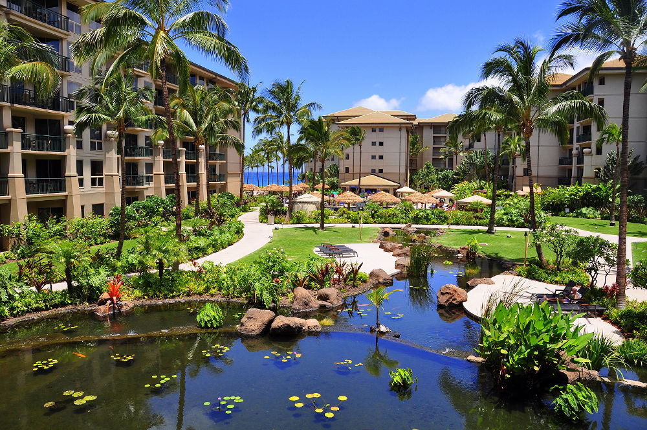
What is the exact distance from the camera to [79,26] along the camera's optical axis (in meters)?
31.4

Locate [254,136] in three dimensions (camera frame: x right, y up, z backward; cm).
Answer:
(-775, 877, -4953)

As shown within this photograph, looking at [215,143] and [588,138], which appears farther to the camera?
[588,138]

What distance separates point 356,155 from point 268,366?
59.4m

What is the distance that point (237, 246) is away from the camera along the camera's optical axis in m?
26.1

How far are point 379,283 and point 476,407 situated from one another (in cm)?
961

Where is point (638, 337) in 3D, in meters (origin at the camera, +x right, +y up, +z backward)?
(8.30, -3.22, -11.62)

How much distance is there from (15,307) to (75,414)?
7.31 meters

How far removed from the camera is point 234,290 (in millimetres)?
16406

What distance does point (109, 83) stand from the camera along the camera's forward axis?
71.1 feet

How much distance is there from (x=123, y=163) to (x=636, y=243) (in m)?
26.4

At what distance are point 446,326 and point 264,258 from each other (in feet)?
23.1

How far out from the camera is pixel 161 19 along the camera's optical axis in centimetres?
1931

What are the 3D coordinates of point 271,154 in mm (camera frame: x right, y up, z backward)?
(-5971, 6935, -50500)

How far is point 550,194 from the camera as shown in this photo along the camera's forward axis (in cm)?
4166

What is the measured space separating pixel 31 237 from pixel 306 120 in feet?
64.6

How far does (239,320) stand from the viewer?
14242mm

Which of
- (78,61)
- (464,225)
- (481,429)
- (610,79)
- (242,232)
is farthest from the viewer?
(610,79)

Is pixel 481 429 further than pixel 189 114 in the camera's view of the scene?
No

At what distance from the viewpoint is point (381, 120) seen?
66750 millimetres

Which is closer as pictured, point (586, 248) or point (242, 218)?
point (586, 248)

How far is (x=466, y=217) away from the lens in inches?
1438

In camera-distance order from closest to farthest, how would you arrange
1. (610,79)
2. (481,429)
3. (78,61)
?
1. (481,429)
2. (78,61)
3. (610,79)
